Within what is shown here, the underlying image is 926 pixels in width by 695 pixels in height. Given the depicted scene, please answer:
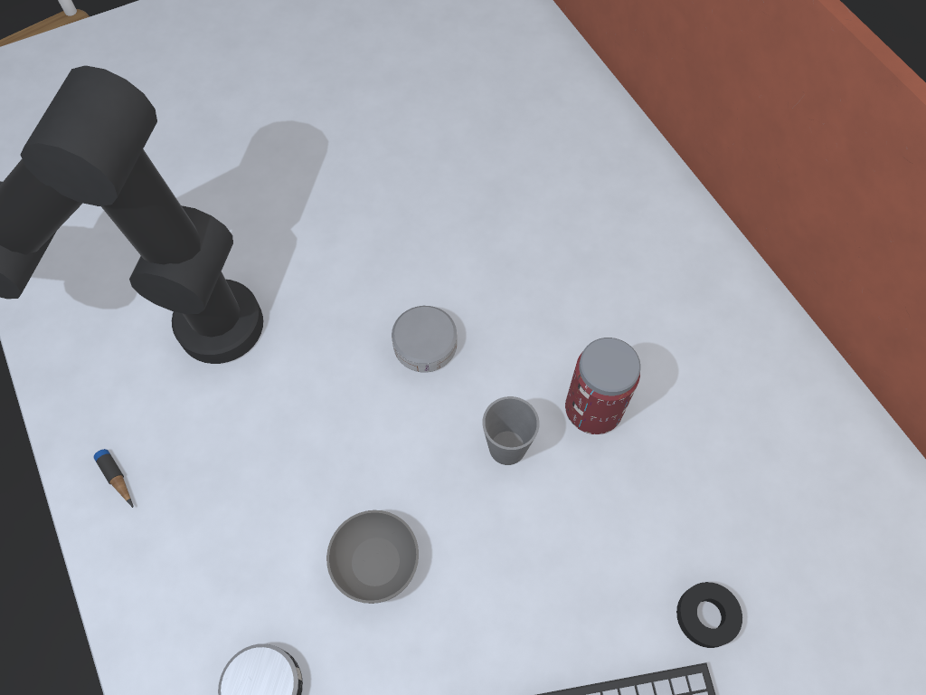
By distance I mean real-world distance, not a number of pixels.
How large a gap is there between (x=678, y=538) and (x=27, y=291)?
0.924 meters

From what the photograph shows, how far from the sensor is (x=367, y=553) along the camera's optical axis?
942 mm

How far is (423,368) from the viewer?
3.399 feet

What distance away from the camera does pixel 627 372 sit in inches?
35.44

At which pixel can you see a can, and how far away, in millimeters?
(424, 338), 1033 millimeters

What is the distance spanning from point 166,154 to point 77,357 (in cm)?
34.7

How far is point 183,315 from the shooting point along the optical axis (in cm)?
105.0

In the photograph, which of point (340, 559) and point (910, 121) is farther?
point (340, 559)

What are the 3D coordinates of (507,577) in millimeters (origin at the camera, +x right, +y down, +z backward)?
(52, 268, -933)

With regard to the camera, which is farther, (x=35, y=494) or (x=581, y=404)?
(x=35, y=494)

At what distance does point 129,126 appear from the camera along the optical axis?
73.9cm

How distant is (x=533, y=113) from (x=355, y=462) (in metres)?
0.617

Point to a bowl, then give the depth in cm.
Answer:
[373,556], 94.0 cm

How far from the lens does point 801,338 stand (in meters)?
1.071

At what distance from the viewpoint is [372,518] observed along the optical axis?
939 mm

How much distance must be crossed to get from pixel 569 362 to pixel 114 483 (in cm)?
58.7

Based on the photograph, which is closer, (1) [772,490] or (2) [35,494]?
(1) [772,490]

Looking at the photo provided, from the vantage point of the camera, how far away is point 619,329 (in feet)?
3.535

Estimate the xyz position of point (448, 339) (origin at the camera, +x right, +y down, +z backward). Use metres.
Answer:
(-0.019, -0.010, -1.032)
